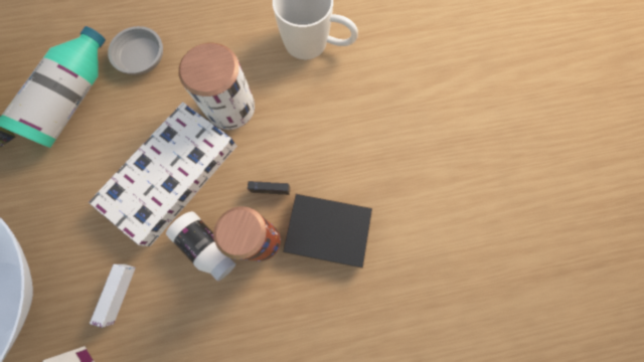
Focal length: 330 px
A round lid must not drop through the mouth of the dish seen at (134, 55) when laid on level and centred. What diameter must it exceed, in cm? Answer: 7.4
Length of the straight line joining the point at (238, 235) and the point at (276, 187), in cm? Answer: 13.2
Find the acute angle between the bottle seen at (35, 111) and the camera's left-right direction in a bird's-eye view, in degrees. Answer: 67
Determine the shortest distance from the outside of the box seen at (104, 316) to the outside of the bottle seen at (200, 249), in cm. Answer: 6.4
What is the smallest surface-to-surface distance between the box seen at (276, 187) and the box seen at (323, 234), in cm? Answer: 1.1
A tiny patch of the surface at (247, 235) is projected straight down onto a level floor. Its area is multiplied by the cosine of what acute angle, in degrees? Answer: 0
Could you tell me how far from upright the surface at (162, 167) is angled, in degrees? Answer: 90
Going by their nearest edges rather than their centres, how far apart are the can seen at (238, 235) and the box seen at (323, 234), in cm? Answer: 0.8
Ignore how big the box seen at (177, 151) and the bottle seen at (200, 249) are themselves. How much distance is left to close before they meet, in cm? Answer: 1.9
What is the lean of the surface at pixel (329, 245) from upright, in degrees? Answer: 90
